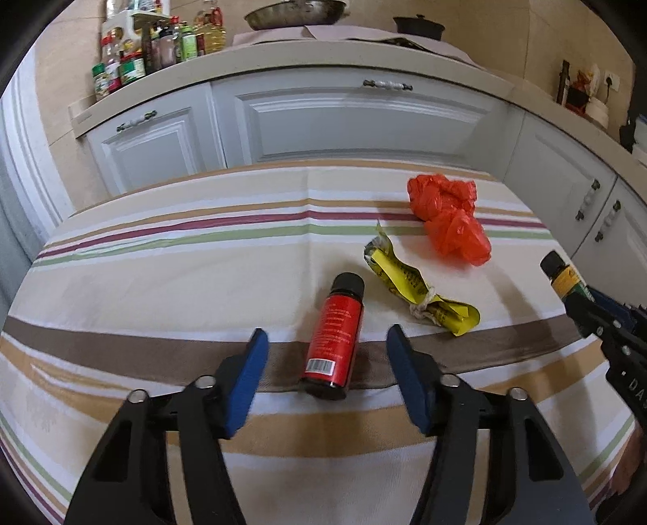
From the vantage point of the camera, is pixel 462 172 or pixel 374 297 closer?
pixel 374 297

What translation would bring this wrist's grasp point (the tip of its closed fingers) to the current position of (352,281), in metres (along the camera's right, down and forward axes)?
(0.014, -0.029, 0.011)

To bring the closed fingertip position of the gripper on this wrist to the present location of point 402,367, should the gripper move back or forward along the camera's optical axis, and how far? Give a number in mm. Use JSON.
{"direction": "back", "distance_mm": 39}

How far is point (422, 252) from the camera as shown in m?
0.183

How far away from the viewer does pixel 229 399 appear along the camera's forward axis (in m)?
0.070

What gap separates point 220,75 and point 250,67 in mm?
67

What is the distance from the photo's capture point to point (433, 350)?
12.9cm

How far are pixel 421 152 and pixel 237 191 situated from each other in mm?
555

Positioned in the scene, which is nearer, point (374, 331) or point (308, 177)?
point (374, 331)

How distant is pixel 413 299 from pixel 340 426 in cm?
8.2

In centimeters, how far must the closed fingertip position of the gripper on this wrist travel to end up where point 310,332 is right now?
1.3

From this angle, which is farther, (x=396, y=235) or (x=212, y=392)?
(x=396, y=235)

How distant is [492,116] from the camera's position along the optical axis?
49.2 centimetres

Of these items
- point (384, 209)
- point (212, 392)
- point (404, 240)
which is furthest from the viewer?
point (384, 209)

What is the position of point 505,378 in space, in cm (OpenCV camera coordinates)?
(10.9, 6.6, 11.3)

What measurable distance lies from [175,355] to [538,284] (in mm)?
284

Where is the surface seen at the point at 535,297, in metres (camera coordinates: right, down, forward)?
(0.172, 0.022, 0.152)

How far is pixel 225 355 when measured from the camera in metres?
0.127

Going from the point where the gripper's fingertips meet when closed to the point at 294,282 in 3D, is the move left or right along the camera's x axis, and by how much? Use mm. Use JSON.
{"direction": "left", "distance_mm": 21}

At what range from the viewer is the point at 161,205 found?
0.763ft

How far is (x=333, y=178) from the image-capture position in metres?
0.258

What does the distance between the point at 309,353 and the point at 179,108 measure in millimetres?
584

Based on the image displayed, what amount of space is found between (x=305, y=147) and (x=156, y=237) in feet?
1.494

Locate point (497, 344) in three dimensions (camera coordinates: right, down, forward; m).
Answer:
(0.111, 0.048, 0.129)

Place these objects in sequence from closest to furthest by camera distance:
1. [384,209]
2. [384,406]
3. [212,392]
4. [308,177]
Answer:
[212,392], [384,406], [384,209], [308,177]

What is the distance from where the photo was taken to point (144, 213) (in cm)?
22.4

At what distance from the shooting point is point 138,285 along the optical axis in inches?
6.18
